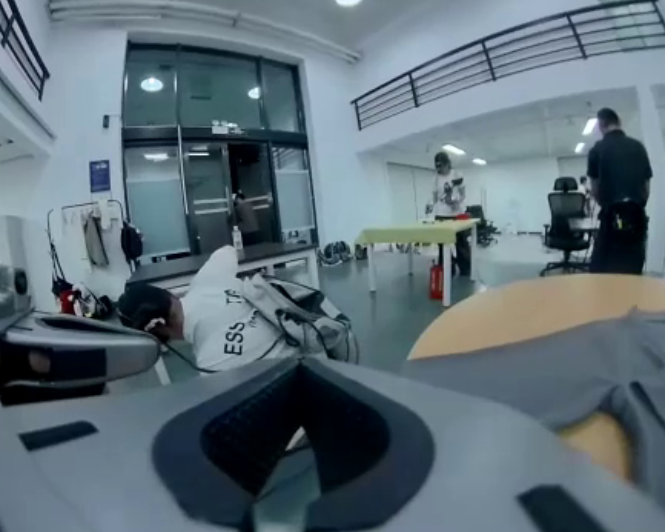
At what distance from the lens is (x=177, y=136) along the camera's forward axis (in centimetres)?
288.4

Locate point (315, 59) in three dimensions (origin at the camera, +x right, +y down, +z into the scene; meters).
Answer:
(-0.237, -4.572, 4.014)

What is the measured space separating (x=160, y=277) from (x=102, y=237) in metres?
2.52

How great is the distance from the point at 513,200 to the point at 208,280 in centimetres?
835.9

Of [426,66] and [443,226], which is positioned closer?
[443,226]

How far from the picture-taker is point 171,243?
3186 mm

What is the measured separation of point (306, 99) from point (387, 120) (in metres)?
1.78

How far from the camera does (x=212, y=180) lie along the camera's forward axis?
11.378ft

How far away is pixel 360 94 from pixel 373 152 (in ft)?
4.80

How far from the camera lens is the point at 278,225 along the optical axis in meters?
4.31

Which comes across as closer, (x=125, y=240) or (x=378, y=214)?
(x=125, y=240)

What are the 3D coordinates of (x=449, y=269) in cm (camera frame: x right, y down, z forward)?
(107.7, 4.6, 206.8)

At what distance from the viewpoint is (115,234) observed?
2.32 meters

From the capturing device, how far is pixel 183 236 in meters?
3.30

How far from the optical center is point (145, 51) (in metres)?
2.21

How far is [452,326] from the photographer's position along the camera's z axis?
0.42 m

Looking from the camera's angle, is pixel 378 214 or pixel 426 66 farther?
pixel 378 214

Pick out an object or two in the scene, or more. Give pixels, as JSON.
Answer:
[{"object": "shirt", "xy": [628, 369]}]
